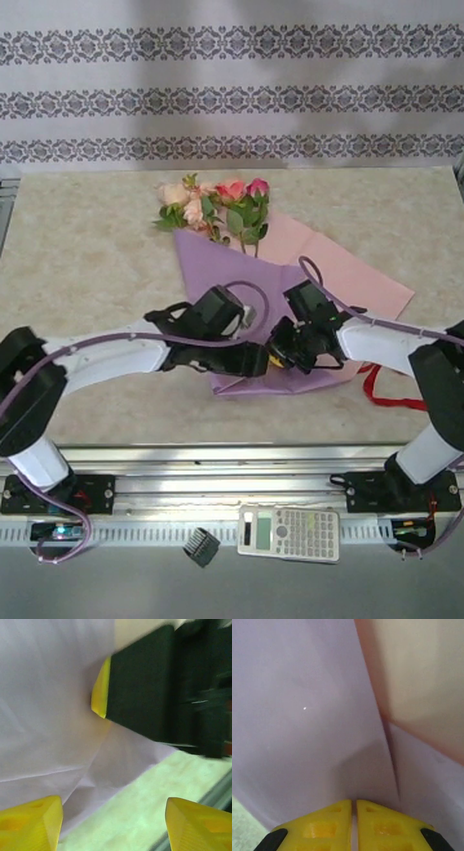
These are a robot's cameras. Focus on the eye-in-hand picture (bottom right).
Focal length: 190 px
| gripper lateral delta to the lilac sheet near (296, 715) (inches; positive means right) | -1.1 |
